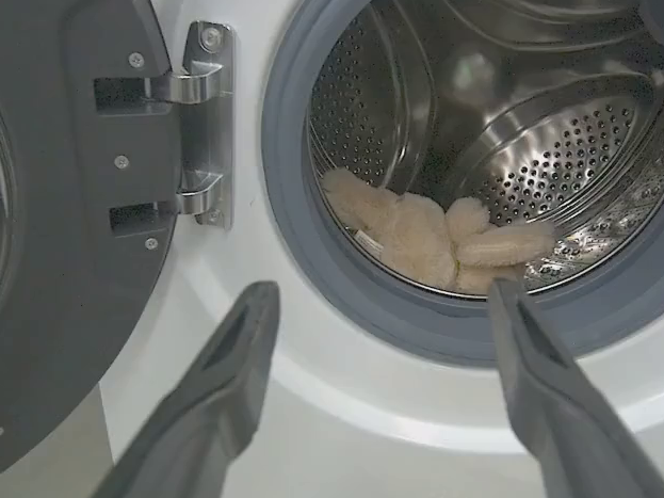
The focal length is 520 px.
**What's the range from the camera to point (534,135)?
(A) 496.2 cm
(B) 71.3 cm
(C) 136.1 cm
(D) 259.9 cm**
B

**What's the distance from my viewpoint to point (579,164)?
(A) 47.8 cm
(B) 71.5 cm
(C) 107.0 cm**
B

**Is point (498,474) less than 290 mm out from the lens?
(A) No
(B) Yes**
A

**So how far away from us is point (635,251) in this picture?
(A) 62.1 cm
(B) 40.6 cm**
B

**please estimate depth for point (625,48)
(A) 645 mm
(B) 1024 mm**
A

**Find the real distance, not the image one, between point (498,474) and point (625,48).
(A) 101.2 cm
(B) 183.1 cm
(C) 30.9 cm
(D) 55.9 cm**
D

